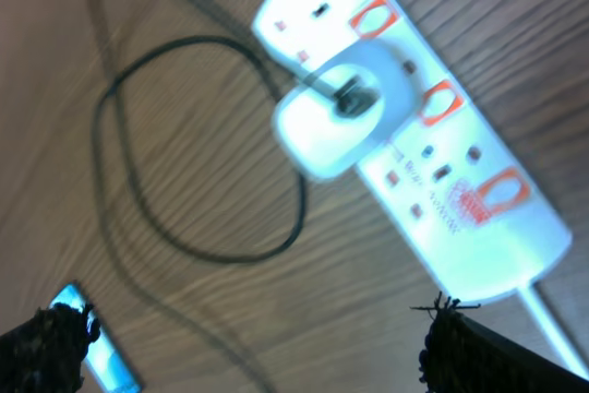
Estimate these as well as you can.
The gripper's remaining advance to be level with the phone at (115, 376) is 9 inches.
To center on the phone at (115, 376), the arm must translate left.
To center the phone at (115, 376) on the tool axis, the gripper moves 7 inches left and 12 inches down.
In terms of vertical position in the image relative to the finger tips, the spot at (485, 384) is further down.
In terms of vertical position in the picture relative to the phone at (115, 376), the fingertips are further up.
